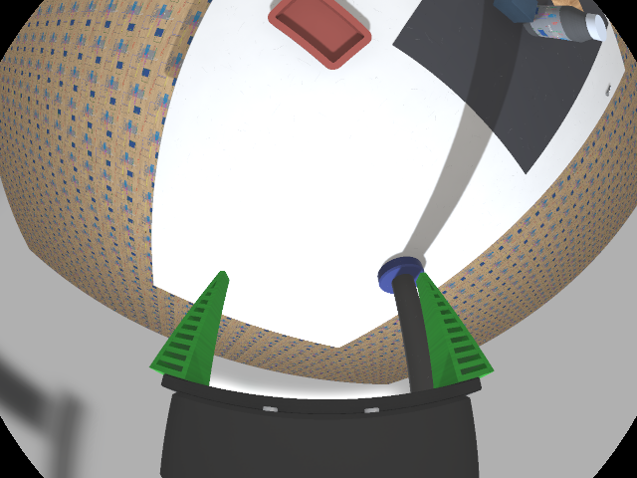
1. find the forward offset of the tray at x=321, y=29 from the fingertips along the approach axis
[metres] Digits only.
0.191
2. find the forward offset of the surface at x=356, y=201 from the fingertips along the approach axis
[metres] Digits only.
0.189
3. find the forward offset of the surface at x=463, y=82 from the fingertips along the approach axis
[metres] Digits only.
0.193
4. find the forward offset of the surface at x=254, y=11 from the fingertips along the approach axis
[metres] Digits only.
0.194
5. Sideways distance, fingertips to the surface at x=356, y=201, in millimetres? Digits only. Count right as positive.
47
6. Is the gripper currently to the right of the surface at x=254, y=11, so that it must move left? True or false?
true
